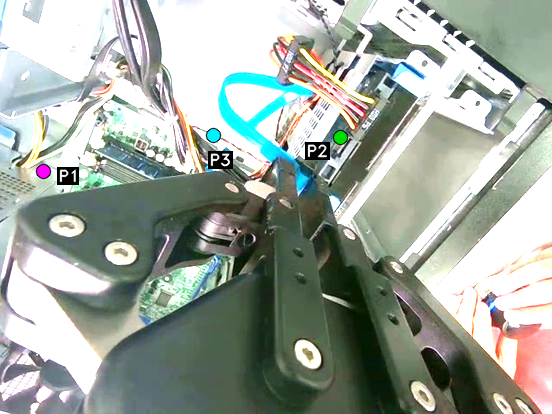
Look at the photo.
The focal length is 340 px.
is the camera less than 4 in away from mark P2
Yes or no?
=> No.
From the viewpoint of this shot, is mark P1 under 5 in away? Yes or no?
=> No.
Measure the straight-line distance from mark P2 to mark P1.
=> 11.4 in.
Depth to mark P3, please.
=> 10.9 in.
